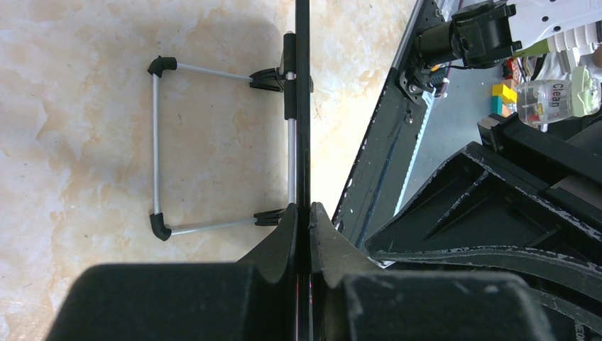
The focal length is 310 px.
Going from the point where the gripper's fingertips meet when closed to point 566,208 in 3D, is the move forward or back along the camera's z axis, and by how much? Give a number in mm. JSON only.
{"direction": "back", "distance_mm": 31}

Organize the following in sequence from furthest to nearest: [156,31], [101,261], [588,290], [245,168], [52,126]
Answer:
[245,168] → [156,31] → [101,261] → [52,126] → [588,290]

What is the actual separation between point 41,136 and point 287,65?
20.2cm

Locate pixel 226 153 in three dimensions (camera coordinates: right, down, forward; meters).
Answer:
(-0.080, -0.017, 0.307)

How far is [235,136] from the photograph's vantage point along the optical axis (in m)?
0.313

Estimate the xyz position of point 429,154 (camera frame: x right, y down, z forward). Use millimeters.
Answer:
(227, -30, 565)

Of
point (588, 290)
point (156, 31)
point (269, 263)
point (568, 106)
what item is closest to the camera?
point (269, 263)

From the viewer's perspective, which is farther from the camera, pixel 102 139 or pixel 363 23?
pixel 363 23

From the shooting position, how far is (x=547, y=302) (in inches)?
5.45

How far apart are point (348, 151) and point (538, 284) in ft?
1.006

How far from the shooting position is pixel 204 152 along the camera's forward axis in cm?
29.3

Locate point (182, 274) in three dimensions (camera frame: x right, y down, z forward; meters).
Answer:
(-0.013, 0.011, 0.033)

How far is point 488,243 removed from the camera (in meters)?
0.143

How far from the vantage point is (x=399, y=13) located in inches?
19.63

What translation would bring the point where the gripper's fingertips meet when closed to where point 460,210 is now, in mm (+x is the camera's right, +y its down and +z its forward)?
(80, 2, 9)

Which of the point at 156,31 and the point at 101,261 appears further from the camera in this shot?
the point at 156,31

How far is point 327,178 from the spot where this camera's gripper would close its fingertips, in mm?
256

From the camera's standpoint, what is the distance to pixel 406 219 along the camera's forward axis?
17.9cm

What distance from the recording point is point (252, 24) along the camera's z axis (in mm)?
322

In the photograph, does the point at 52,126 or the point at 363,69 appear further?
the point at 363,69

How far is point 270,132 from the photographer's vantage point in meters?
0.342

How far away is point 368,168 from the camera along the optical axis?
455 millimetres

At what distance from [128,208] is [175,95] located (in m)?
0.105

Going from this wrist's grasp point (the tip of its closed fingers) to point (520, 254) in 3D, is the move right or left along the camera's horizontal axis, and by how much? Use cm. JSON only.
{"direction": "right", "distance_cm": 8.7}

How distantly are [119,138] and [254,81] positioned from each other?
14.0 centimetres

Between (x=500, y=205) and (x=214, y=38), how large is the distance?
0.908 ft

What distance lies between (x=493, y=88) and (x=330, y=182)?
606 millimetres
